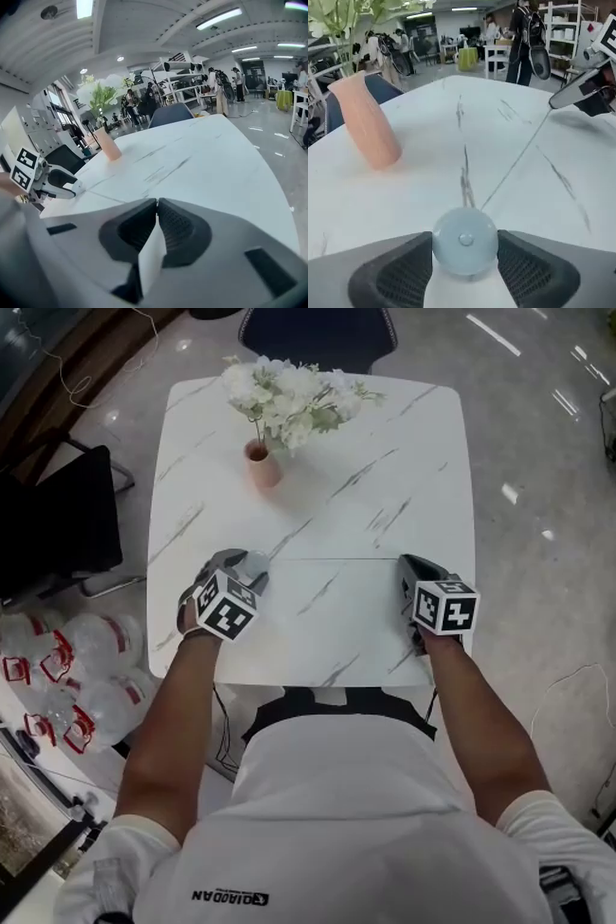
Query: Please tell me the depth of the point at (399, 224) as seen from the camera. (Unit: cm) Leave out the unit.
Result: 13.5
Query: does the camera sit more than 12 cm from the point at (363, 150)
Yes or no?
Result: yes
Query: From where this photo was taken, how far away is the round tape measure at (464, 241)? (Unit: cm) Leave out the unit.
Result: 8.7
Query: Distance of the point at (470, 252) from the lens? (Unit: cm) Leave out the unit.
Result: 8.5
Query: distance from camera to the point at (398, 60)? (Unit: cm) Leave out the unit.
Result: 227.5
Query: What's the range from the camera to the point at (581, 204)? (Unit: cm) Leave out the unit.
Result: 13.0
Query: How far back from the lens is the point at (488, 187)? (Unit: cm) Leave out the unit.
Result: 16.3
